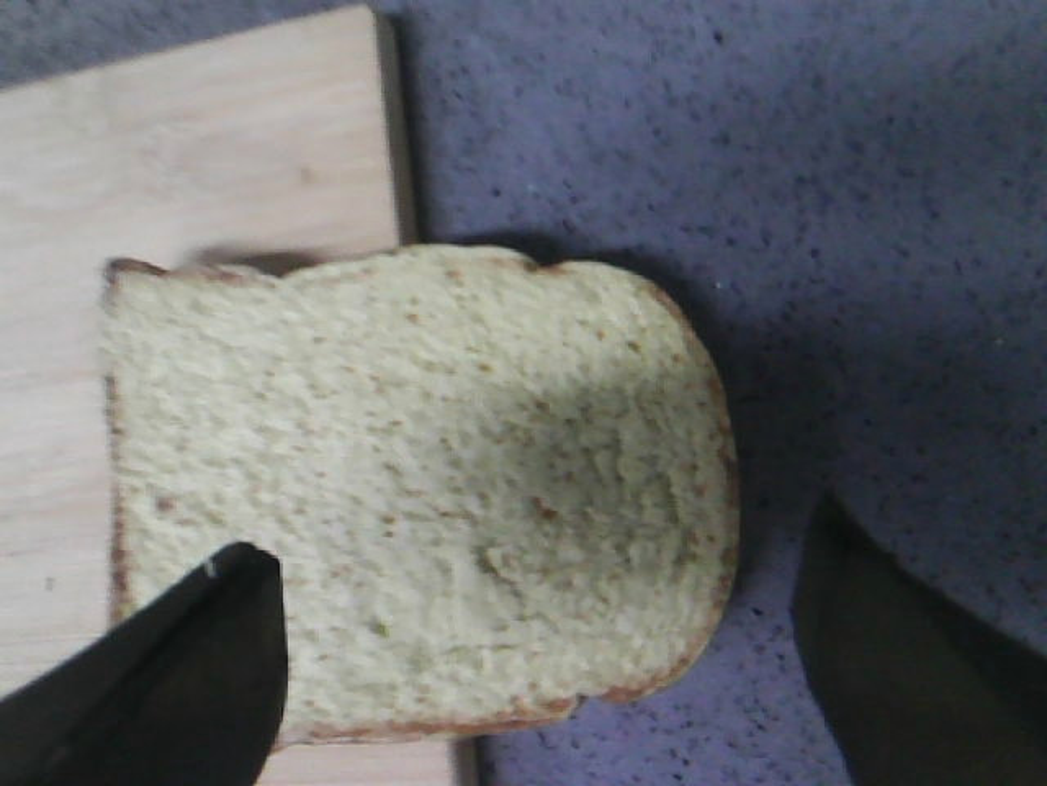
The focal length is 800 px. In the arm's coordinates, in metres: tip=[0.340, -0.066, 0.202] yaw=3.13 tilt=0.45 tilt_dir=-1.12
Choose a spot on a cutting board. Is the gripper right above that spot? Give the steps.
Cutting board: pixel (249, 143)
Where the gripper would land: (602, 524)
Offset right in the image ≈ -0.090 m
Offset up in the image ≈ 0.098 m
Image right, in the arm's axes = (cos(yaw), sin(yaw)) = (cos(3.13), sin(3.13)) = (-1.000, 0.012)
Image up, in the arm's axes = (-sin(yaw), cos(yaw)) = (-0.012, -1.000)
Move = offset right × image right + offset up × image up = -0.090 × (-1.000, 0.012) + 0.098 × (-0.012, -1.000) = (0.089, -0.099) m
Goal = tip + move = (0.340, -0.066) + (0.089, -0.099) = (0.429, -0.165) m
Distance to move = √(0.089² + (-0.099)²) = 0.133 m
Lined up (within 0.02 m)? 0.133 ≥ 0.02, so no
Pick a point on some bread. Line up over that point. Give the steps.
Bread: pixel (475, 446)
Where the gripper would land: (602, 524)
Offset right in the image ≈ -0.028 m
Offset up in the image ≈ 0.019 m
Image right, in the arm's axes = (cos(yaw), sin(yaw)) = (cos(3.13), sin(3.13)) = (-1.000, 0.012)
Image up, in the arm's axes = (-sin(yaw), cos(yaw)) = (-0.012, -1.000)
Move = offset right × image right + offset up × image up = -0.028 × (-1.000, 0.012) + 0.019 × (-0.012, -1.000) = (0.028, -0.019) m
Goal = tip + move = (0.340, -0.066) + (0.028, -0.019) = (0.368, -0.085) m
Distance to move = √(0.028² + (-0.019)²) = 0.034 m
Lined up before the move (within 0.02 m)? 0.034 ≥ 0.02, so no
